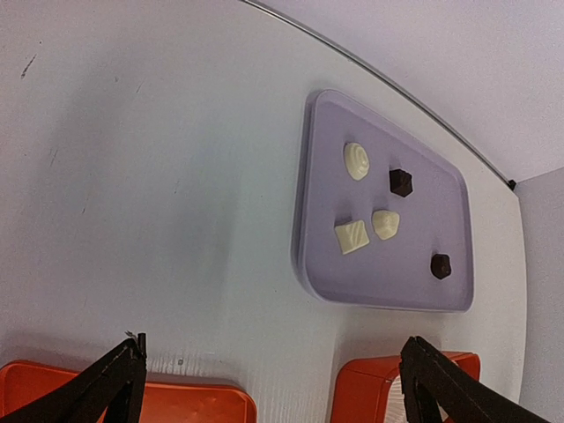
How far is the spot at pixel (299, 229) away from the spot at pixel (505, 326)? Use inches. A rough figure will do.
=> 20 in.
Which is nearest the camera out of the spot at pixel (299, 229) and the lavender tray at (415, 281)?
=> The spot at pixel (299, 229).
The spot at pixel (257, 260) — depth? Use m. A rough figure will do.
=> 0.23 m.
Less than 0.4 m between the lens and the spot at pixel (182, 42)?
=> Yes.
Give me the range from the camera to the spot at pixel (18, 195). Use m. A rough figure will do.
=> 0.15 m.
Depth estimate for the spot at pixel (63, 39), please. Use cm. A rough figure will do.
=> 19 cm.
